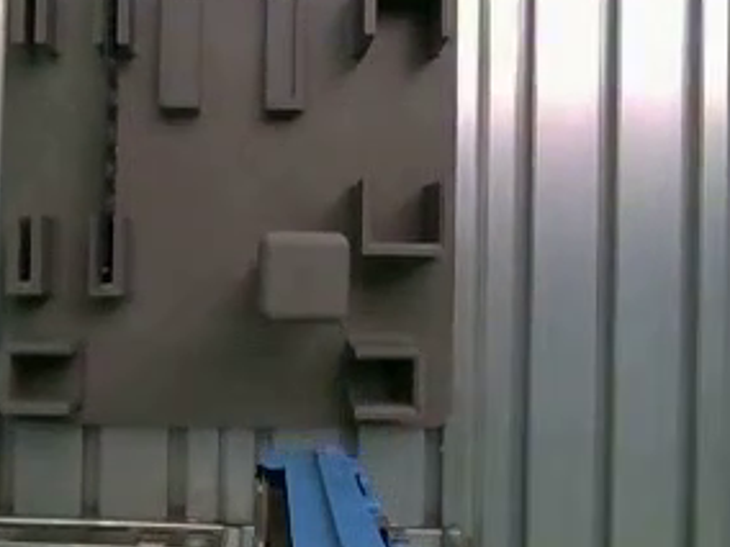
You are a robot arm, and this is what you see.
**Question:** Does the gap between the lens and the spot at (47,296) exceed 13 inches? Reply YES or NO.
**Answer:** YES

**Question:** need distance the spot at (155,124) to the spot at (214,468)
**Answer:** about 6.3 inches

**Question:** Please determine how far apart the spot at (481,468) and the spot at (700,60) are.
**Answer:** about 8.6 inches

